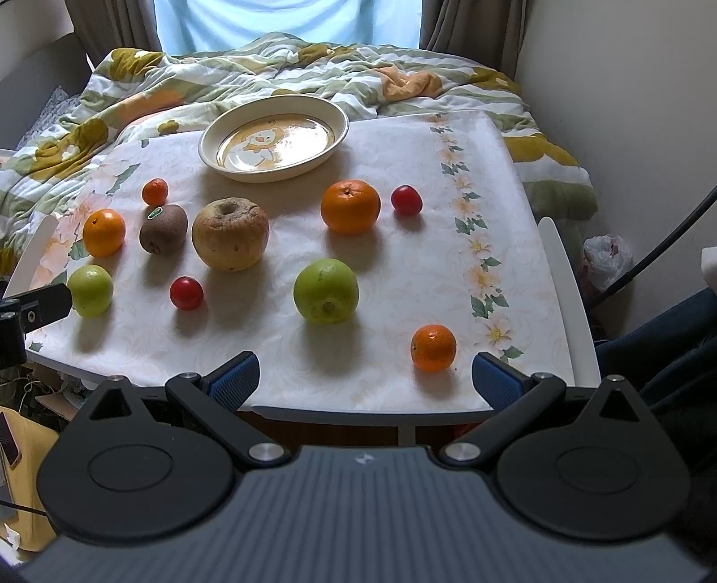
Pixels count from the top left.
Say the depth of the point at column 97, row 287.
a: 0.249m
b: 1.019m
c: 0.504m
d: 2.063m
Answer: a
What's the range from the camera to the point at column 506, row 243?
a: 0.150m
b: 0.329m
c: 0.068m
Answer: b
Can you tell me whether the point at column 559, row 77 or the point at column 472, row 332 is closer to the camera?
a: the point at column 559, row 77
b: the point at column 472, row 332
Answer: b
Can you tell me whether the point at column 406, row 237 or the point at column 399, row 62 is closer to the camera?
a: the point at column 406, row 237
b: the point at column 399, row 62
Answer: a
